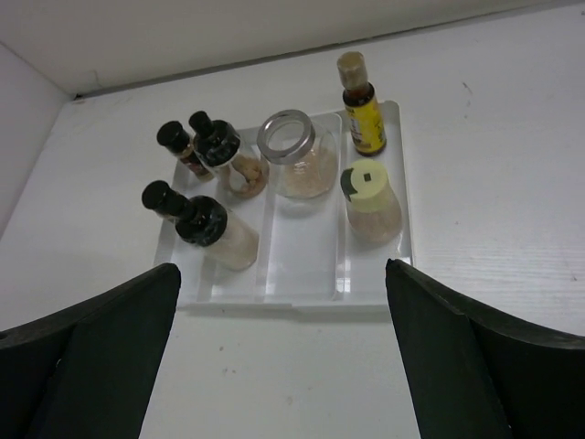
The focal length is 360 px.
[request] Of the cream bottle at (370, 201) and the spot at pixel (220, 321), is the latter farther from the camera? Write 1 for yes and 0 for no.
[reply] 1
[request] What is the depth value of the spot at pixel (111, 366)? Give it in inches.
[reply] approx. 4 inches
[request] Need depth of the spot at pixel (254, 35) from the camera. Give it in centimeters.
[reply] approx. 63 centimeters
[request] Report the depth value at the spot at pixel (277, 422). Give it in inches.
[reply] approx. 16 inches
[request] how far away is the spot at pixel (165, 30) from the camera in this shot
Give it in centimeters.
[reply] approx. 64 centimeters
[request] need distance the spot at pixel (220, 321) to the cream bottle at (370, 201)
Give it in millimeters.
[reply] approx. 253 millimeters
